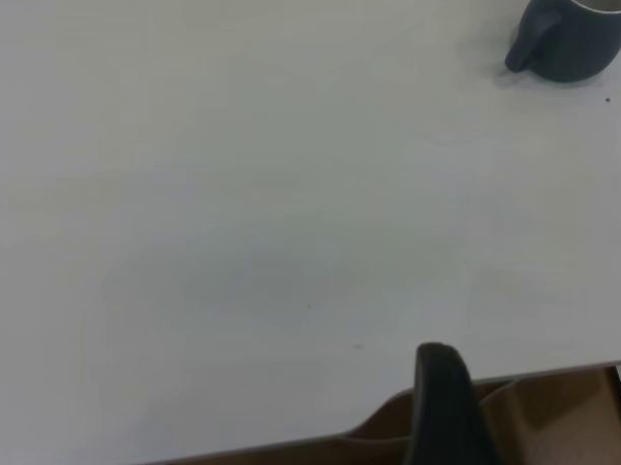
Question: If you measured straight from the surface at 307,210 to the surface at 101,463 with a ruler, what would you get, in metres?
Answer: 0.251 m

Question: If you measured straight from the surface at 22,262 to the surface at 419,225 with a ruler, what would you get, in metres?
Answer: 0.326 m

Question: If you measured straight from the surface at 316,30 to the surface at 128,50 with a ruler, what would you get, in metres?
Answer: 0.182 m

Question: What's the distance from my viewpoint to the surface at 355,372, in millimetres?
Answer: 479 mm

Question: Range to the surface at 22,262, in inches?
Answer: 20.1 in

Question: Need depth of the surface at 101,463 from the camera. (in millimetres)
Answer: 446 mm

